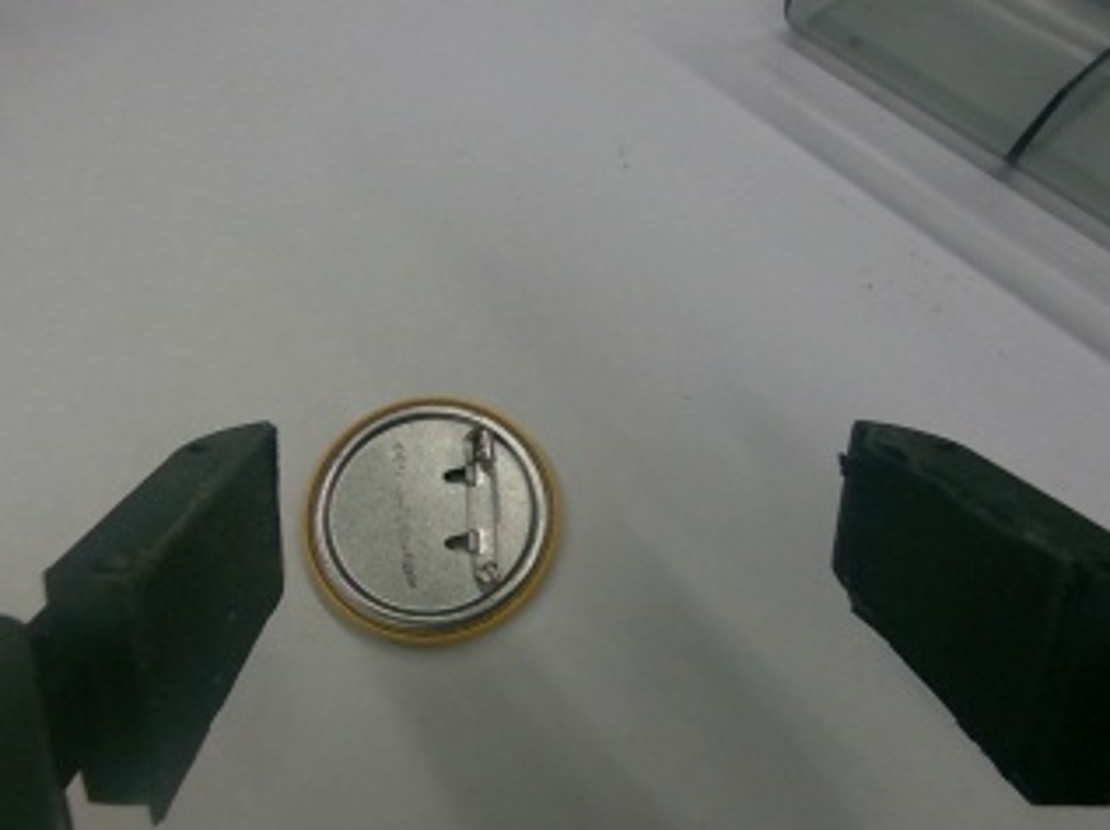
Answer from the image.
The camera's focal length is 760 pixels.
Q1. What's the minimum gripper opening that fits around the round pin badge in cm?
A1. 4.3 centimetres

